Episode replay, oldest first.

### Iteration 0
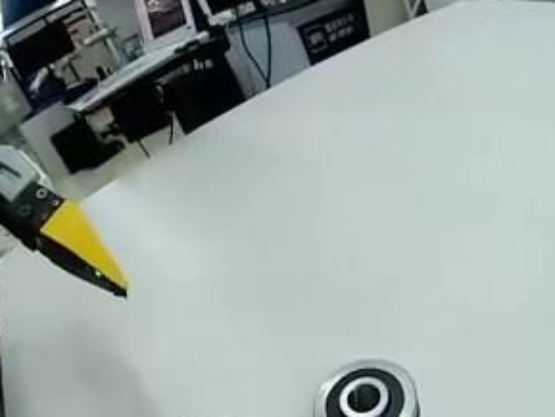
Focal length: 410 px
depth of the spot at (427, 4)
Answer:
224.9 cm.
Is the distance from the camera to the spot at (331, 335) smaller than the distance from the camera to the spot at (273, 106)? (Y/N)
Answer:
Y.
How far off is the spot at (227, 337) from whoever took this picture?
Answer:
22.0 cm.
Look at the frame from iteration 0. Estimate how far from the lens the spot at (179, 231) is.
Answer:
34.3 cm.

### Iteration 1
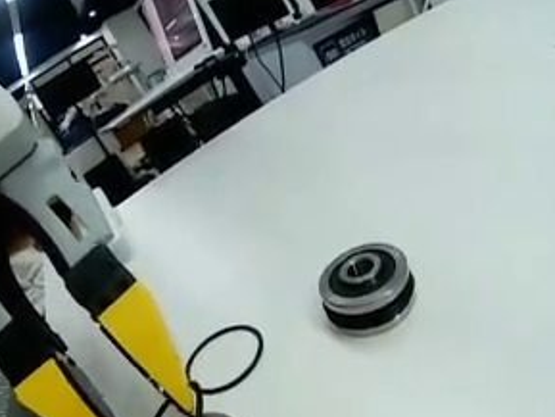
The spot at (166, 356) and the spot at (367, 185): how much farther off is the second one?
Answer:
15.8 cm.
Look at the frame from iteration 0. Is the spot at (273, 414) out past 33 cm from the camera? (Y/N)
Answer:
N.
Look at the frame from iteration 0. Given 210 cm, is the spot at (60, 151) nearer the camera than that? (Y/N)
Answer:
N.
